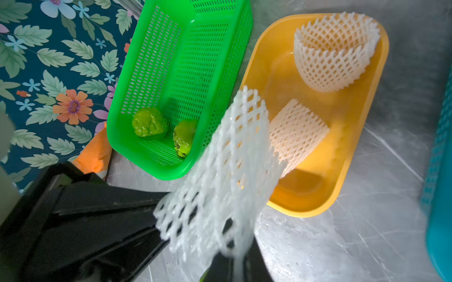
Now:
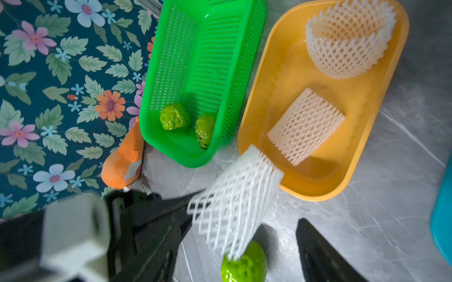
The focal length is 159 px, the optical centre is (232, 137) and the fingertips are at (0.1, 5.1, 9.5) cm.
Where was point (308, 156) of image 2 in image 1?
[294, 168]
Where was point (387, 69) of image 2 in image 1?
[371, 82]
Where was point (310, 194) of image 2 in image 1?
[295, 209]
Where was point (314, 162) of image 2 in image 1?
[300, 174]
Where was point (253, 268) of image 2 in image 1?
out of view
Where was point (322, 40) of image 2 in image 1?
[310, 50]
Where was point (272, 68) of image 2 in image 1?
[258, 77]
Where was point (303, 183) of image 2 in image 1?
[287, 197]
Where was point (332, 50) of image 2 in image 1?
[319, 60]
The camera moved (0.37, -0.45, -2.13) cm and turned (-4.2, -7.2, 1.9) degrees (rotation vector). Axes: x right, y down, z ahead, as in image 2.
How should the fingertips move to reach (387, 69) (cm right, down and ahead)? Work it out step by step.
Same point in image 1: (371, 82)
Lens distortion: small
Corrected for the turn = (371, 82) rotated by (4.2, 7.2, -1.9) degrees = (414, 54)
Shift in x = 414 - 387 = 27 px
Pixels from centre = 414 - 232 = 182 px
Depth = (focal length * move right - pixels from centre * move ahead) / shift = (159 * 0.37 - 182 * (-2.13)) / 27 = (58.83 - (-387.66)) / 27 = 446.49 / 27 = 16.5 cm
Right of the camera: about 16.1 cm
Down from the camera: about -6.7 cm
From the fingertips = (right, down, depth) - fingertips = (16.1, -6.7, 16.5) - (0.1, 5.1, 9.5) = (16.0, -11.8, 7.0) cm
Is that point where the fingertips would close? no
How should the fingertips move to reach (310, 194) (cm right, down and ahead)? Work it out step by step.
Same point in image 1: (295, 209)
Lens distortion: small
Corrected for the turn = (295, 209) rotated by (4.2, 7.2, -1.9) degrees = (319, 197)
Shift in x = 319 - 310 = 9 px, too small to triangulate
Depth by eye: about 20.6 cm
Right of the camera: about 10.0 cm
Down from the camera: about 7.0 cm
From the fingertips = (right, down, depth) - fingertips = (10.0, 7.0, 20.6) - (0.1, 5.1, 9.5) = (9.9, 1.9, 11.1) cm
Is that point where the fingertips would close? no
